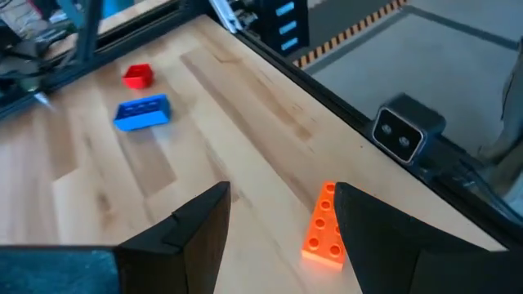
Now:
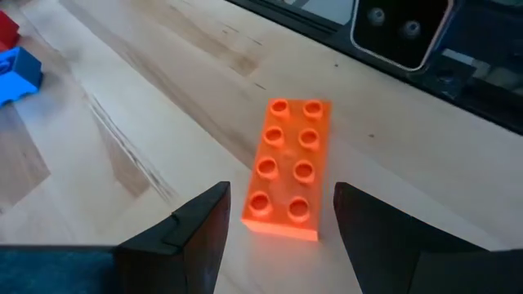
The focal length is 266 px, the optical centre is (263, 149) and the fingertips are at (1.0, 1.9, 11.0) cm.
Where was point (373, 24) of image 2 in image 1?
[384, 132]
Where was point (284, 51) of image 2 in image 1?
[331, 130]
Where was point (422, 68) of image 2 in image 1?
[409, 162]
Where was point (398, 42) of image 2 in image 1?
[397, 145]
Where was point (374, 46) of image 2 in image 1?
[385, 143]
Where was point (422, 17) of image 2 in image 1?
[410, 137]
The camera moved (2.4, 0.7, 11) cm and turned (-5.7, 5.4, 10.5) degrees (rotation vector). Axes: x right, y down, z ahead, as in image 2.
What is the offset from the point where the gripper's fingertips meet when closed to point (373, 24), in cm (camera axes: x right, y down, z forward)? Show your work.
Same point in image 1: (384, 132)
Lens distortion: small
Corrected for the turn = (384, 132) rotated by (5.7, -5.4, -10.5) degrees = (349, 87)
Disparity in y = 87 − 24 = 63 px
Pixels from centre = 87 − 149 = -62 px
Depth = (focal length × move down − pixels from centre × move ahead) ÷ disparity = (266 × 0.7 − (-62) × 11) ÷ 63 = (186.2 − (-682)) ÷ 63 = 868.2 ÷ 63 = 13.8 cm
Right of the camera = (x − centre x) × depth ÷ focal length = (373 − 263) × 13.8 ÷ 266 = 5.7 cm
Down from the camera = (y − centre y) × depth ÷ focal length = (24 − 149) × 13.8 ÷ 266 = -6.5 cm
Offset = (right, down, depth) − fingertips = (5.7, -6.5, 13.8) − (1.0, 1.9, 11.0) = (4.7, -8.4, 2.8) cm
Is that point where the fingertips would close? no
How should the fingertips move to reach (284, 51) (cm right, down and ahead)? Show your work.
Same point in image 1: (331, 130)
Lens distortion: small
Corrected for the turn = (331, 130) rotated by (5.7, -5.4, -10.5) degrees = (299, 94)
Disparity in y = 94 − 51 = 43 px
Pixels from centre = 94 − 149 = -55 px
Depth = (focal length × move down − pixels from centre × move ahead) ÷ disparity = (266 × 0.7 − (-55) × 11) ÷ 43 = (186.2 − (-605)) ÷ 43 = 791.2 ÷ 43 = 18.4 cm
Right of the camera = (x − centre x) × depth ÷ focal length = (284 − 263) × 18.4 ÷ 266 = 1.5 cm
Down from the camera = (y − centre y) × depth ÷ focal length = (51 − 149) × 18.4 ÷ 266 = -6.8 cm
Offset = (right, down, depth) − fingertips = (1.5, -6.8, 18.4) − (1.0, 1.9, 11.0) = (0.5, -8.7, 7.4) cm
Is that point where the fingertips would close? no
